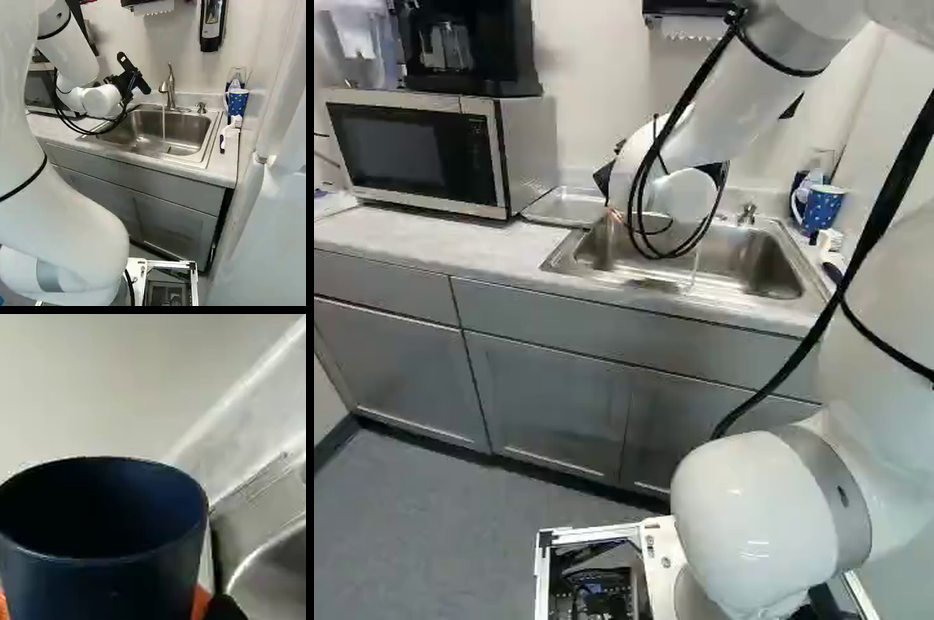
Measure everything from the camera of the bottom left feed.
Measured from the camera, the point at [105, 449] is 19.7 in away.
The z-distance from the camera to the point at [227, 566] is 15.8 in.
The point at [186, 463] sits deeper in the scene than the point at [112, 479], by 12.8 in.
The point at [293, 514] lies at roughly 14.6 in from the camera.
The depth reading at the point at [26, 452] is 20.0 in.
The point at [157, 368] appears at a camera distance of 17.2 in.
